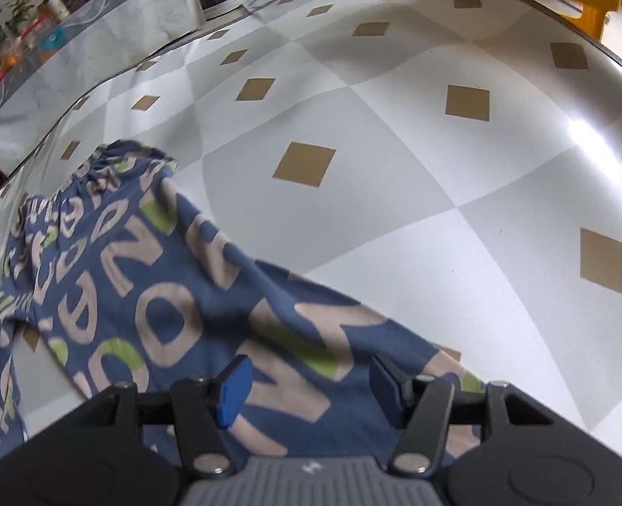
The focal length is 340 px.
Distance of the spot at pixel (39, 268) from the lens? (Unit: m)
0.326 metres or so.
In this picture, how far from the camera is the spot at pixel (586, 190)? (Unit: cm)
It's 20.9 centimetres away.
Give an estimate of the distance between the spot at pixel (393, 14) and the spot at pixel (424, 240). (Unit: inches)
~14.5 inches
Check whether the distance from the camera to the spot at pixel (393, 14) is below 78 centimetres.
yes
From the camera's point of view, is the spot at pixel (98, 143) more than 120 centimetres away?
no
